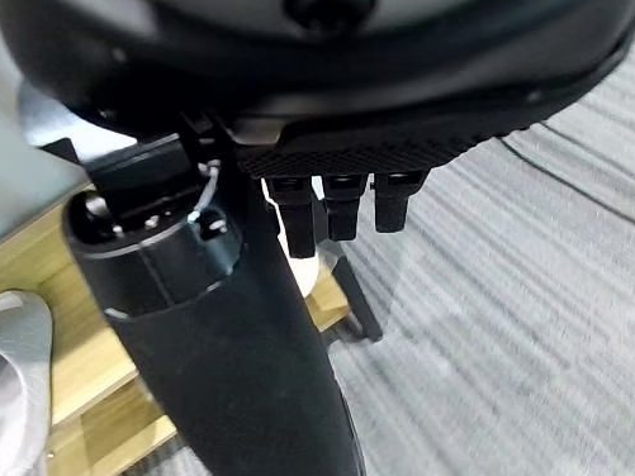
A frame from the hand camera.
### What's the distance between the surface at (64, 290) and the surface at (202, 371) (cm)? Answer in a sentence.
My estimate is 52.7 centimeters.

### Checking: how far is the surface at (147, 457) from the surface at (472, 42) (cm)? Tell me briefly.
Around 80.4 centimeters, point to point.

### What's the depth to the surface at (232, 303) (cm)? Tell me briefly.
Approximately 5.9 centimeters.

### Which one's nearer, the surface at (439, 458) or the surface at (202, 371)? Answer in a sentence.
The surface at (202, 371) is closest.

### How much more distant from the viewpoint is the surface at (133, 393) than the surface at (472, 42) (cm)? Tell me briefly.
59.1 centimeters, approximately.

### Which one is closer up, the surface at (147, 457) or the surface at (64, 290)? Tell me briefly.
The surface at (64, 290), it seems.

